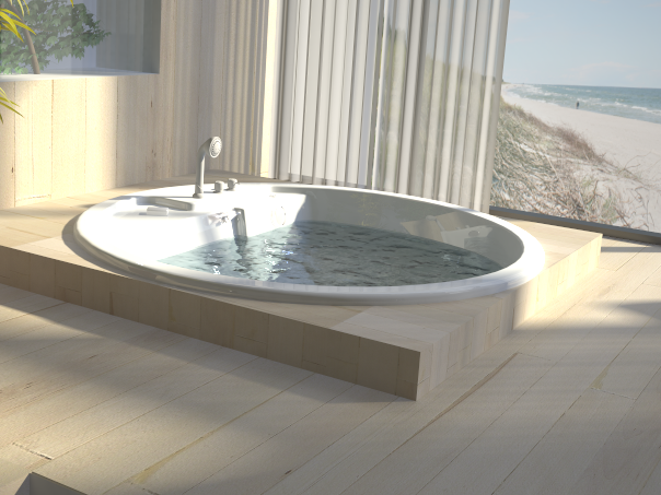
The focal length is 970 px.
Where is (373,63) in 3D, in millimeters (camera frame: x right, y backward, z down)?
(204, -4565, -870)

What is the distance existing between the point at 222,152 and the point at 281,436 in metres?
2.67

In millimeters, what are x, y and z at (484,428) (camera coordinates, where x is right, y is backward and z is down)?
(345, -2226, 408)

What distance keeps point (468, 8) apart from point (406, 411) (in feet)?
8.06

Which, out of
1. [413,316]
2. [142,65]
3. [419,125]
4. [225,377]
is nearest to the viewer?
[225,377]

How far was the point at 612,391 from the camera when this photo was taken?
8.21 ft

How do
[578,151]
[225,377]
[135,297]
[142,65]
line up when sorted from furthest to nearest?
1. [578,151]
2. [142,65]
3. [135,297]
4. [225,377]

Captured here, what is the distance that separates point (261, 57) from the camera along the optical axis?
474 cm

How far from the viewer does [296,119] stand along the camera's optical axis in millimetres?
4783

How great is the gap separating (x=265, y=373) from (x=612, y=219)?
489 inches

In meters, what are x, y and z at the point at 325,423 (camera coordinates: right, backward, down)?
(-0.01, -2.19, 0.39)

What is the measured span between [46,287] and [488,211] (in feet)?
7.04

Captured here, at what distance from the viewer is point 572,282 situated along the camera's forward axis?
3456mm

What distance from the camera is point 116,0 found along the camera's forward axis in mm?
3848

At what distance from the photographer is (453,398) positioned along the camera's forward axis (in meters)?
2.38

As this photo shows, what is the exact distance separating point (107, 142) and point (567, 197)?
11.1m

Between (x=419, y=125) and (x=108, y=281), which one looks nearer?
(x=108, y=281)

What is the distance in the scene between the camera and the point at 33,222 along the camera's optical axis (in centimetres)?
331

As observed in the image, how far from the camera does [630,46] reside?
13.5m

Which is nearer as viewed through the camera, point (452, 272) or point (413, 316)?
point (413, 316)

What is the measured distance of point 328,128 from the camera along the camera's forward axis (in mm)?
4679

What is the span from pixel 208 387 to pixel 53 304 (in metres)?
0.76

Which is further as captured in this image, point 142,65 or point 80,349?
point 142,65
